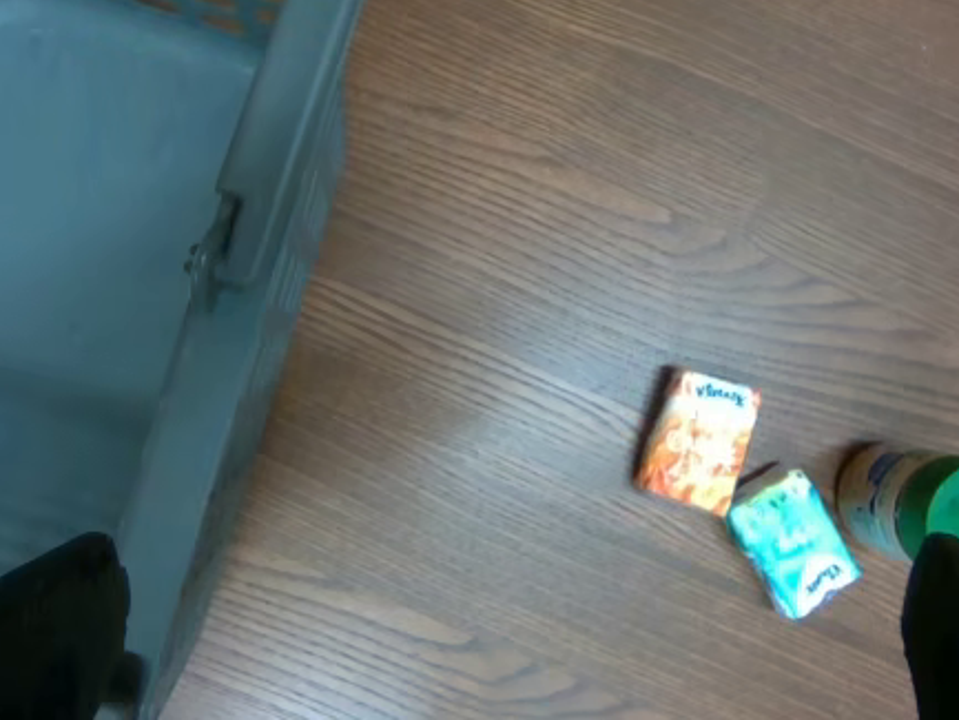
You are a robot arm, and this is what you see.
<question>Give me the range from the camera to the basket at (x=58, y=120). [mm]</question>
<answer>395 mm</answer>
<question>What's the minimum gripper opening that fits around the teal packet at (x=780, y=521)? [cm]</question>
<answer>5.0 cm</answer>
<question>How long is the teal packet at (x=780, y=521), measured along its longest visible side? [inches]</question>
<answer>3.1 in</answer>
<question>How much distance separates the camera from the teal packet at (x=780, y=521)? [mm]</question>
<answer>413 mm</answer>
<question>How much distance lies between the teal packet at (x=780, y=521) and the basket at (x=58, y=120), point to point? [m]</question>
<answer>0.465 m</answer>
